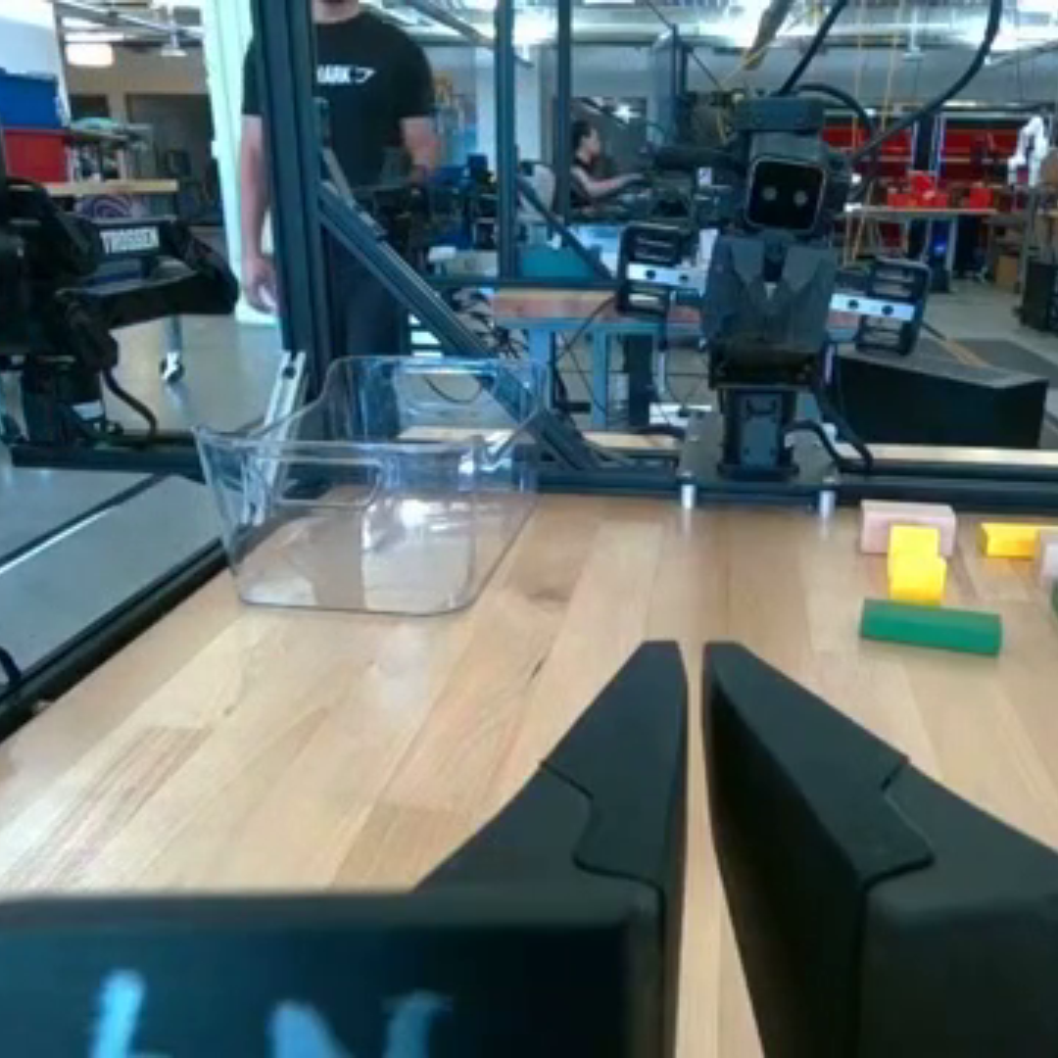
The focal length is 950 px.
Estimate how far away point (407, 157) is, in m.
2.051
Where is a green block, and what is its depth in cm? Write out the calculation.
Location: (927, 627)
Endpoints: (862, 619), (999, 635)
Size in pixels = √((999 − 862)² + (635 − 619)²) = 138 px
Actual size ≈ 7.2 cm
Distance = focal length × actual size / size in pixels = 950 × 7.2 / 138 = 49.6 cm
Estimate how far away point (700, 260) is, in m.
0.598
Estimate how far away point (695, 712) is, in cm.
44.7
